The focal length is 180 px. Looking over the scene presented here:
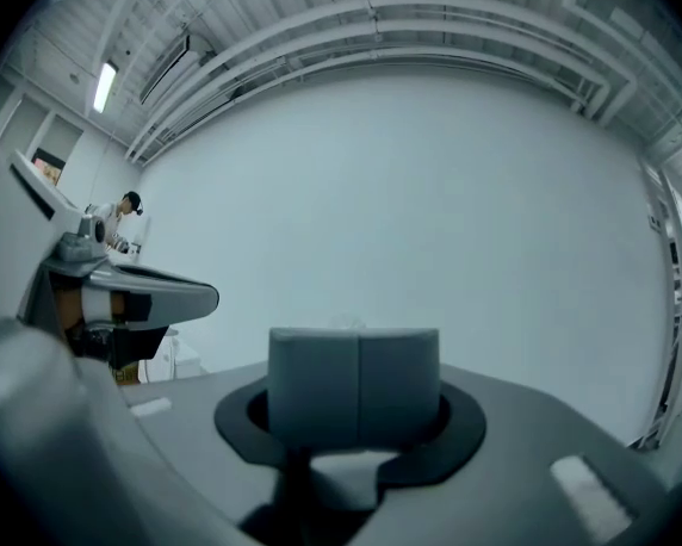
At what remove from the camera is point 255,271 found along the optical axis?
687mm

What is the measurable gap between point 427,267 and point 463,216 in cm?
21.2

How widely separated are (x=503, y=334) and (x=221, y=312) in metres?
1.05

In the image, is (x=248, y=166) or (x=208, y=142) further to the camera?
(x=208, y=142)

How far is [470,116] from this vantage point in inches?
20.41

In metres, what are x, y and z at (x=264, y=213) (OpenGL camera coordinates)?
(-0.332, 0.250, -0.722)

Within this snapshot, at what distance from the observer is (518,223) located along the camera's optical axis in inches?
16.73

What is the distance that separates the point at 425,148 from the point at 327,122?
49.9 centimetres

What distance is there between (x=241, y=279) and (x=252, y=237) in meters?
0.18

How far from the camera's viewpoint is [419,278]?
50.3cm

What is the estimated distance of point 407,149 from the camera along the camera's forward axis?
0.58m

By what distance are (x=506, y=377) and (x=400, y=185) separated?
715 mm

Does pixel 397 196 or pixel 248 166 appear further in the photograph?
pixel 248 166

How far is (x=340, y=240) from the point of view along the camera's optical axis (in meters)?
0.60

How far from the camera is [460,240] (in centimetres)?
48.0

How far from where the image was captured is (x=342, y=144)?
667mm

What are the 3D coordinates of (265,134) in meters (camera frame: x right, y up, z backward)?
(-0.453, 0.800, -0.849)

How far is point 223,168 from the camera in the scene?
2.979ft

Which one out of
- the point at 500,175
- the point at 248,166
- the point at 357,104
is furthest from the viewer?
the point at 248,166

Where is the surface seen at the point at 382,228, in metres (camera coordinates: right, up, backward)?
(0.132, 0.145, -0.560)

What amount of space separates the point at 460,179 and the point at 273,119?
109.1cm

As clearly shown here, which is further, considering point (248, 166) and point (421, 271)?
point (248, 166)

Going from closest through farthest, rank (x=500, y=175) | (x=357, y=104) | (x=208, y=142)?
(x=500, y=175) < (x=357, y=104) < (x=208, y=142)
